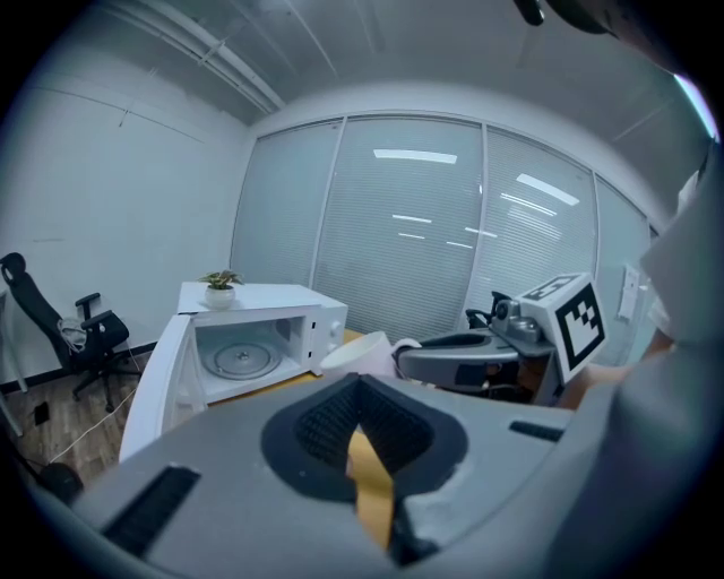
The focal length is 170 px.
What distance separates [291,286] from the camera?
67.0 cm

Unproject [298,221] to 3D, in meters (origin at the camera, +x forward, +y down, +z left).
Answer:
(1.290, -0.559, 0.511)

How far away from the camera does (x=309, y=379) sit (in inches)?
20.15

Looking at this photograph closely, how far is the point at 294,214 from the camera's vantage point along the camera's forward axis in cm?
129.4

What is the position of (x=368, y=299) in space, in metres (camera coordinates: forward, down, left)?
(1.182, 0.067, -0.051)

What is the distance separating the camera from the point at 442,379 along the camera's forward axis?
12.3 centimetres

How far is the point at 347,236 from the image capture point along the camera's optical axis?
3.893 ft

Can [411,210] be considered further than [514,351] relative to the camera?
Yes

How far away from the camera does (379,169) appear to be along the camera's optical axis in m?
1.076

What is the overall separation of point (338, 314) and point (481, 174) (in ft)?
4.193

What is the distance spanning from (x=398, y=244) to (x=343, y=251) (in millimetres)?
394

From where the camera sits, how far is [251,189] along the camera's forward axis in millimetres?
1436

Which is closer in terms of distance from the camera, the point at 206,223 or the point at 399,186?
the point at 399,186

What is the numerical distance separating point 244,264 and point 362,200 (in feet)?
4.245

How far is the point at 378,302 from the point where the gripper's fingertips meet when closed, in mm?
1061

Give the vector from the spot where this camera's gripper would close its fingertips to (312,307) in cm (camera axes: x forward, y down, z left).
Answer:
(37.3, -0.2, 14.7)

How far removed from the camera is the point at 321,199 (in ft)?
3.977

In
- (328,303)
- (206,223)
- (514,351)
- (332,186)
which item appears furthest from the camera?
(206,223)

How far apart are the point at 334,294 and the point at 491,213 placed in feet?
4.022

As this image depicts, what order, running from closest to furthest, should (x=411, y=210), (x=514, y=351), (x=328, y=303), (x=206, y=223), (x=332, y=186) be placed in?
(x=514, y=351), (x=328, y=303), (x=411, y=210), (x=332, y=186), (x=206, y=223)

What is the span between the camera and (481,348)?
0.394ft

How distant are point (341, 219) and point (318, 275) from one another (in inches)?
17.66

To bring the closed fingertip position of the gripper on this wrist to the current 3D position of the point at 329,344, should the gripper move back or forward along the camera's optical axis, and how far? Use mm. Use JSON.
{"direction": "forward", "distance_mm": 419}

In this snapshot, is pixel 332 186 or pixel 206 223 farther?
pixel 206 223

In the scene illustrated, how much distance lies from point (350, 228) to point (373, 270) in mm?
348

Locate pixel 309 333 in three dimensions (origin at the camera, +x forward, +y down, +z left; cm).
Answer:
(49.7, 13.3, 15.6)

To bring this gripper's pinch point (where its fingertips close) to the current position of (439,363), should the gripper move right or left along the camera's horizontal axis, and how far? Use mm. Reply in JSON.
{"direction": "right", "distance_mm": 55}
